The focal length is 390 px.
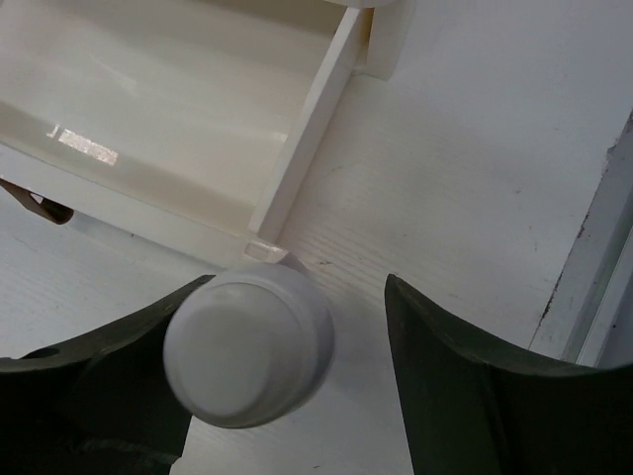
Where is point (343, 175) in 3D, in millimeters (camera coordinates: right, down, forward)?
(16, -40, 232)

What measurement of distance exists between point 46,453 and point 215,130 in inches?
8.11

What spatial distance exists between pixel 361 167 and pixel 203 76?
11.6 centimetres

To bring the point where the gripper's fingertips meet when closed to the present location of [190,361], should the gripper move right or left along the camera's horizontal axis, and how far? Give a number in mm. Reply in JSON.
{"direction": "left", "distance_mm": 21}

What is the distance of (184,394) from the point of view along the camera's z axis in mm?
87

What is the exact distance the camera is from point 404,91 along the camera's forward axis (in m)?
0.238

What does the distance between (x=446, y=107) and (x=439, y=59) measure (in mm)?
32

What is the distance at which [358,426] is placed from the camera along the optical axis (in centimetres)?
21.3

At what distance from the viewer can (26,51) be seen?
9.94 inches

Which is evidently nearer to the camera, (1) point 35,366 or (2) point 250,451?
(1) point 35,366

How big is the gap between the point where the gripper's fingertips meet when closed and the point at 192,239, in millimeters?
47

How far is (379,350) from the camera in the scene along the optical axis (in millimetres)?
218

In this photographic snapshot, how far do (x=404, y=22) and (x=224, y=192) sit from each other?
13.5 cm

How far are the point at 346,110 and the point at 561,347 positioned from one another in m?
0.187

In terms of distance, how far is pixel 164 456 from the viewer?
0.104m

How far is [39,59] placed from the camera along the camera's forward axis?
251 millimetres

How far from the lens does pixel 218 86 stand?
24.3 centimetres

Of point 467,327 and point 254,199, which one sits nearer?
point 467,327

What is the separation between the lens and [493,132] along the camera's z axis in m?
0.232

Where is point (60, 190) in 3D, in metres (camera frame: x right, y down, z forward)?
(-0.107, -0.022, 0.160)

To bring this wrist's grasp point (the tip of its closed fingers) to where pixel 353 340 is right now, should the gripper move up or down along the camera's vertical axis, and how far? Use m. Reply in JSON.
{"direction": "down", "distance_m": 0.038}

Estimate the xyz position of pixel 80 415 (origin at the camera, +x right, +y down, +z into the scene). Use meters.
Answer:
(-0.041, 0.030, 0.067)

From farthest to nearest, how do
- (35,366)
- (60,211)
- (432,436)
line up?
(60,211)
(432,436)
(35,366)

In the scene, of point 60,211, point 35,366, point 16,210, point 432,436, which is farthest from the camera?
point 16,210

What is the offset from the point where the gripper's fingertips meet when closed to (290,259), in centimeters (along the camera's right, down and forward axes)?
(-0.4, -1.0, 0.7)

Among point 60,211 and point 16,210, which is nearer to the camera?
point 60,211

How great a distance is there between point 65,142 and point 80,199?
11.4 centimetres
